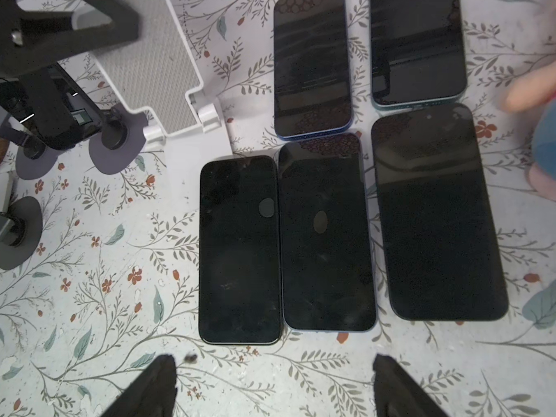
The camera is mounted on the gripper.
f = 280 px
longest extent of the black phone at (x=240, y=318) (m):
0.151
